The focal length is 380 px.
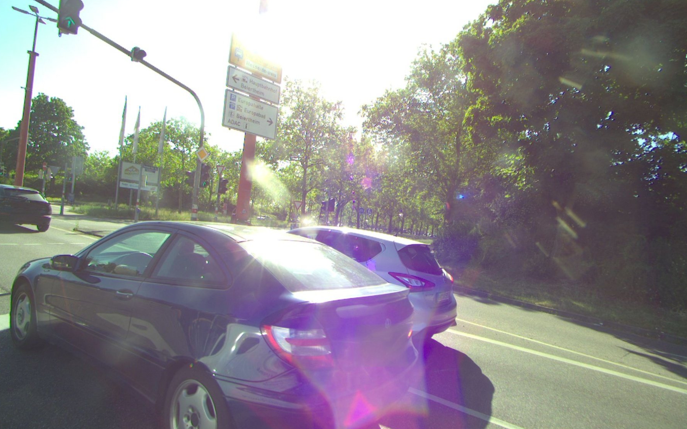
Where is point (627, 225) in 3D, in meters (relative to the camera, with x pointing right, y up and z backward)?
(10.09, -0.39, -13.19)

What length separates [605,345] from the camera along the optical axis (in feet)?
22.7

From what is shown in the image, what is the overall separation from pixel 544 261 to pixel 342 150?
863 inches

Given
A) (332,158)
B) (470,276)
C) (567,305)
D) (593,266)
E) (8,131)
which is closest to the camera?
(567,305)

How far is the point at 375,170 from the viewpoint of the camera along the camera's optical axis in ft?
99.6

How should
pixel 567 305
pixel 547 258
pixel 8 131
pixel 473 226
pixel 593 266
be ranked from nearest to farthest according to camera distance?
pixel 567 305, pixel 593 266, pixel 547 258, pixel 473 226, pixel 8 131

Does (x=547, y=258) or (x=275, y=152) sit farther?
(x=275, y=152)

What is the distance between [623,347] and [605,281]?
5.24m

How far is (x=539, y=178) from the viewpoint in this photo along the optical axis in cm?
1239

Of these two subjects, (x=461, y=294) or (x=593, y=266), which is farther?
(x=593, y=266)

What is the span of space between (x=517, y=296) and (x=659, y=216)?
676cm

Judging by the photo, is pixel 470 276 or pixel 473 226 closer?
pixel 470 276

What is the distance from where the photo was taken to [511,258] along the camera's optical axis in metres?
15.0

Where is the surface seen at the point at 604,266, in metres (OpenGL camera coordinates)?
(8.31, -1.60, -11.82)

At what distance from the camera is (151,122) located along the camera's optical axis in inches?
1559

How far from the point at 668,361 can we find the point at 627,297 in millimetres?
5481

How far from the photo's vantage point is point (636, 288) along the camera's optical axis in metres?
10.9

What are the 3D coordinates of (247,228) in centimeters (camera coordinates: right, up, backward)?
(-81, -11, -325)

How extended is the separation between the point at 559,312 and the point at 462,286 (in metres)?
6.59

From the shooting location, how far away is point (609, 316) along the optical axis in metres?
9.43

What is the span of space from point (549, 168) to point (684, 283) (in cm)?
469

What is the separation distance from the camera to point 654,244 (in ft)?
38.4

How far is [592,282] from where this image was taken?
39.3ft
